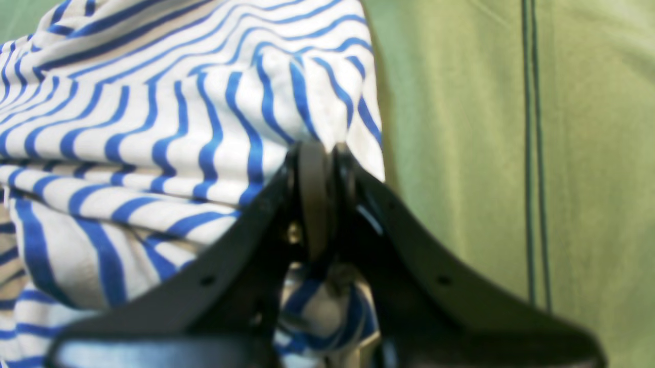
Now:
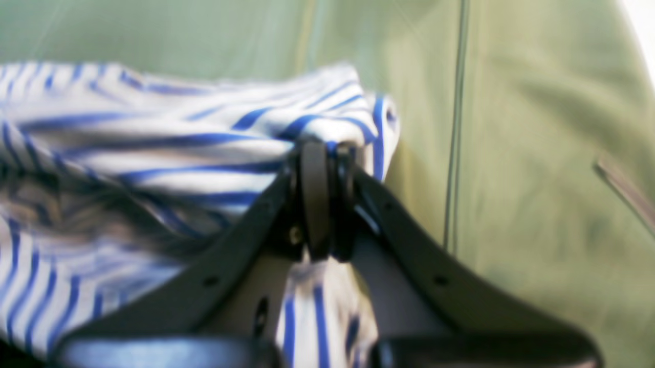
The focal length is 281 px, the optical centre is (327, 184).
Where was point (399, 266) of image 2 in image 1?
on the gripper
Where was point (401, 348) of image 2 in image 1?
on the gripper
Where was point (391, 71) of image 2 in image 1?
[415, 48]
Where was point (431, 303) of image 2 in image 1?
on the gripper
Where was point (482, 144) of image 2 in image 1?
[571, 147]
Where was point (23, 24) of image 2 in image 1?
out of view
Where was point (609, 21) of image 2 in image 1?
out of view
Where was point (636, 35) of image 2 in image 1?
out of view
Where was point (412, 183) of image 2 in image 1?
[462, 220]
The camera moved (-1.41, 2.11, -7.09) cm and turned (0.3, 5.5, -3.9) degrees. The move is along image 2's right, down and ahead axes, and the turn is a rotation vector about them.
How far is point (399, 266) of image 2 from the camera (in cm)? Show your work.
In image 1: it moves with the camera, so can't triangulate
Estimated depth ≈ 6.4 cm
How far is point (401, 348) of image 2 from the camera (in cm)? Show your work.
In image 1: it moves with the camera, so can't triangulate
Estimated depth ≈ 3.9 cm
